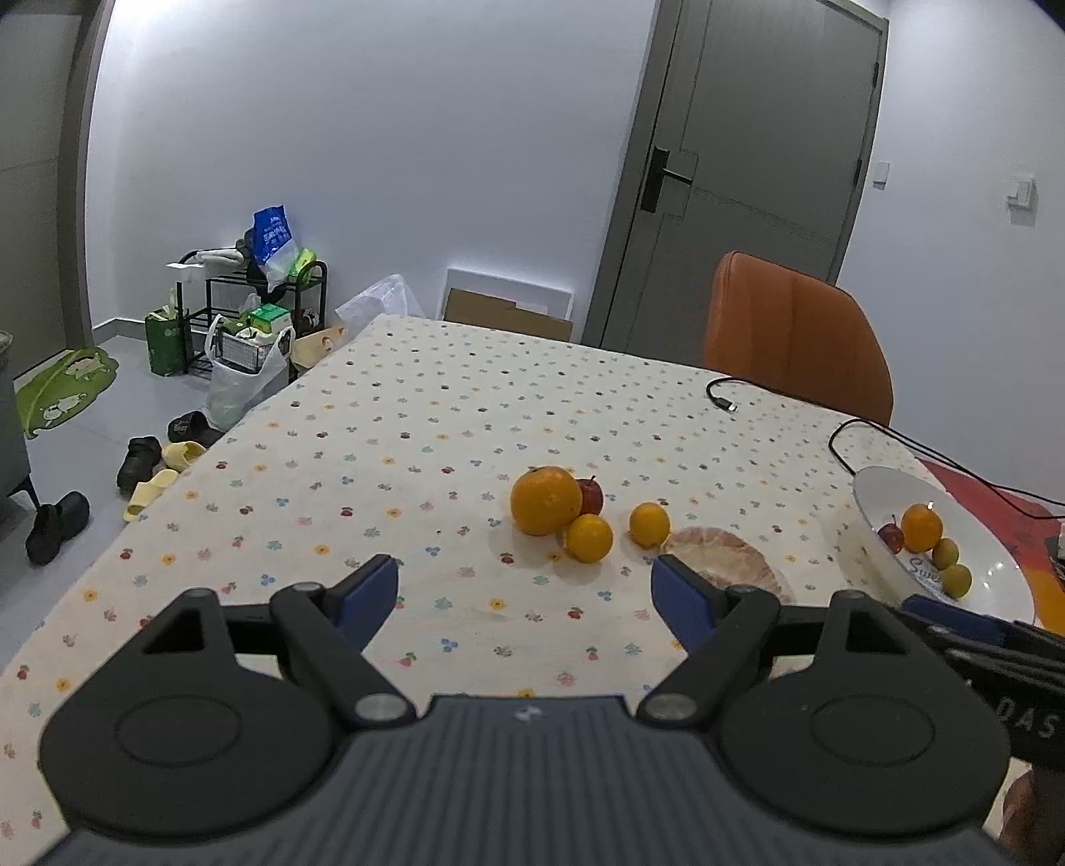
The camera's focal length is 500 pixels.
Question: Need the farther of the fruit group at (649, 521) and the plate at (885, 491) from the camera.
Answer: plate

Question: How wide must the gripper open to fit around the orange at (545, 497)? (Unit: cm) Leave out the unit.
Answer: 4

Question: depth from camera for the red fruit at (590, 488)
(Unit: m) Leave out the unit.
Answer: 0.29

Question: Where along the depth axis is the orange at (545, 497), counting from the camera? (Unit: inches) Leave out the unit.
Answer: 10

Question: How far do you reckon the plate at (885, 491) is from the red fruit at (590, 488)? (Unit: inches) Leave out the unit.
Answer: 11

